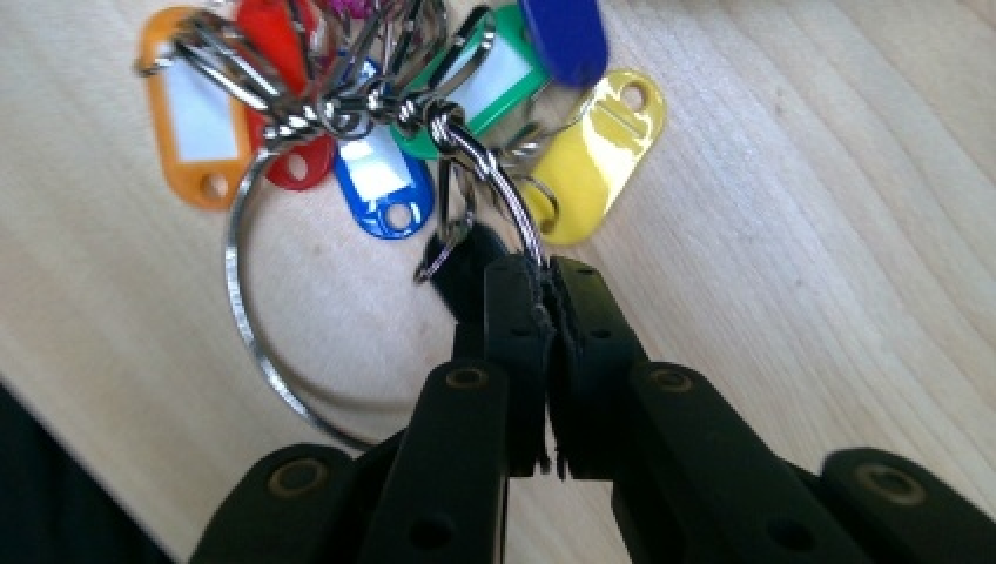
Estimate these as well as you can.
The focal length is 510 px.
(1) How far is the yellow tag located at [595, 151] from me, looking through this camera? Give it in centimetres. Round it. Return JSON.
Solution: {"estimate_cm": 13}
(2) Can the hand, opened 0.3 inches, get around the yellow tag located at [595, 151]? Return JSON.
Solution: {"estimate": false}
